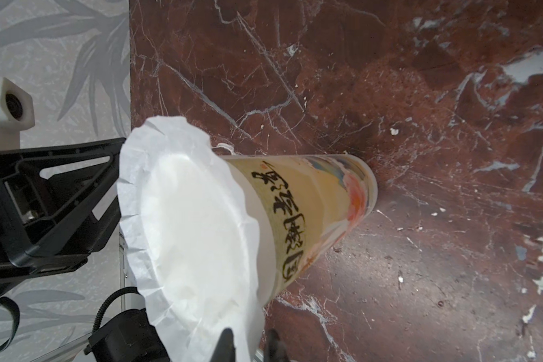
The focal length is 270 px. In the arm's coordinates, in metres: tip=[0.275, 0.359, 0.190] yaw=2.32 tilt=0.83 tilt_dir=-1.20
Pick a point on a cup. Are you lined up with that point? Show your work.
Cup: at (311, 196)
Going straight down, the gripper lands at: (250, 338)
Error right in the picture ≈ -0.019 m, after correcting for the viewing angle (in raw pixels, the point is right of the landing spot)
Error up in the picture ≈ 0.034 m
Picture right, in the arm's axes = (cos(yaw), sin(yaw)) = (cos(2.32), sin(2.32)) = (-0.681, 0.732)
Picture up, in the arm's axes = (-sin(yaw), cos(yaw)) = (-0.732, -0.681)
Move = error right · picture right + error up · picture up = -0.019 · (-0.681, 0.732) + 0.034 · (-0.732, -0.681) = (-0.012, -0.037) m
Goal = tip + move = (0.275, 0.359) + (-0.012, -0.037) = (0.263, 0.322) m
Length of the move = √((-0.012)² + (-0.037)²) = 0.039 m
Lined up (within 0.02 m)? 0.039 ≥ 0.02, so no
